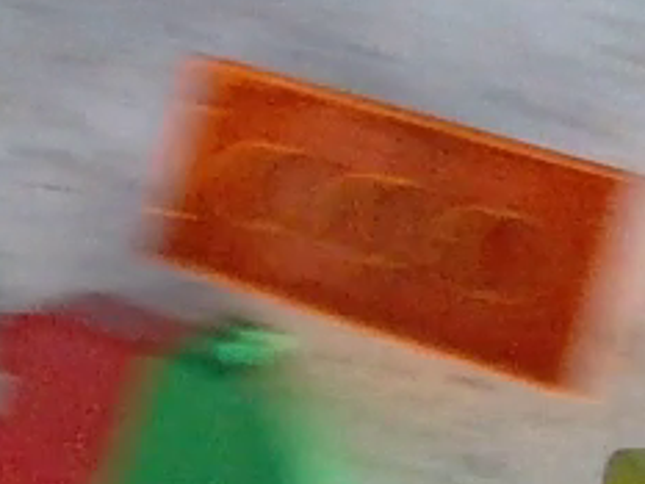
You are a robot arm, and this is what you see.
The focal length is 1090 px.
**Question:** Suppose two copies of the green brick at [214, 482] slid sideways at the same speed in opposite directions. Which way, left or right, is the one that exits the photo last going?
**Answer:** Right

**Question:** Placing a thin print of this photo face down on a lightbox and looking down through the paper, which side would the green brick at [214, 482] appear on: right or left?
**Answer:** Right

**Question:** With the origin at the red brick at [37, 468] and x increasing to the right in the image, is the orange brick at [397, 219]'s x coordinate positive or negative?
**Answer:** Positive

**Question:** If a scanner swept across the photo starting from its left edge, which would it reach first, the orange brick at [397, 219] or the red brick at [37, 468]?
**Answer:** The red brick

